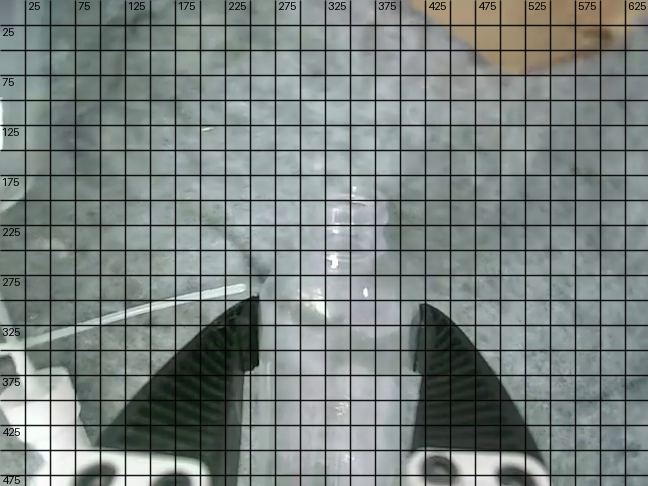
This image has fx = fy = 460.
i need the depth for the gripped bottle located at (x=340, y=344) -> around 14.0 cm
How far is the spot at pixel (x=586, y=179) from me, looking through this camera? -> around 16.7 cm
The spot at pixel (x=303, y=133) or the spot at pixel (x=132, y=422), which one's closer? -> the spot at pixel (x=132, y=422)
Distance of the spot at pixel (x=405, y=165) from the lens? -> around 16.5 cm
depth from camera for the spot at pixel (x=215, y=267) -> around 17.2 cm
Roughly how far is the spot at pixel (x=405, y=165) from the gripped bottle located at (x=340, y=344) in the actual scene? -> around 6.9 cm
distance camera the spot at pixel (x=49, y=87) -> around 15.7 cm
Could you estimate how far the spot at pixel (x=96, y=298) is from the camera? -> around 17.4 cm
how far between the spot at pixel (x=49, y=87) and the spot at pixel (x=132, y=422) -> around 12.9 cm
